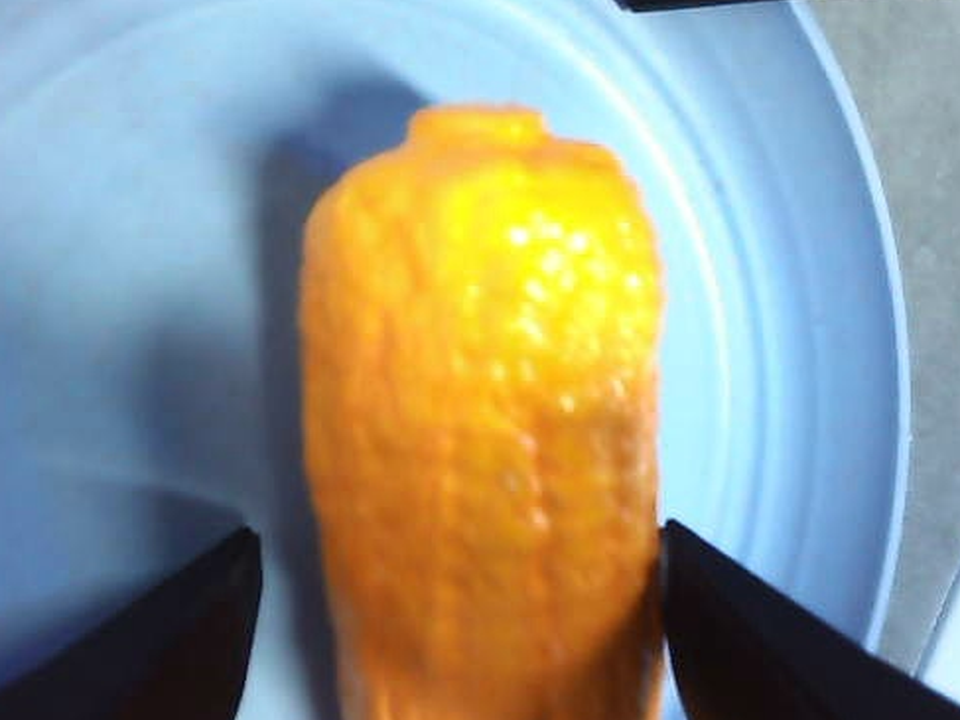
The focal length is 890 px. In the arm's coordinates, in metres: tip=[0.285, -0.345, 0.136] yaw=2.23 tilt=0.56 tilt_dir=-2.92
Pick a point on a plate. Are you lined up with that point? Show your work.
Plate: pixel (103, 72)
Where the gripper would land: (469, 549)
Offset right in the picture ≈ -0.050 m
Offset up in the picture ≈ 0.063 m
Picture right, in the arm's axes = (cos(yaw), sin(yaw)) = (cos(2.23), sin(2.23)) = (-0.612, 0.790)
Picture up, in the arm's axes = (-sin(yaw), cos(yaw)) = (-0.790, -0.612)
Move = offset right × picture right + offset up × picture up = -0.050 × (-0.612, 0.790) + 0.063 × (-0.790, -0.612) = (-0.019, -0.078) m
Target = tip + move = (0.285, -0.345) + (-0.019, -0.078) = (0.266, -0.423) m
Distance to move = √((-0.019)² + (-0.078)²) = 0.080 m
Lined up (within 0.02 m)? 0.080 ≥ 0.02, so no
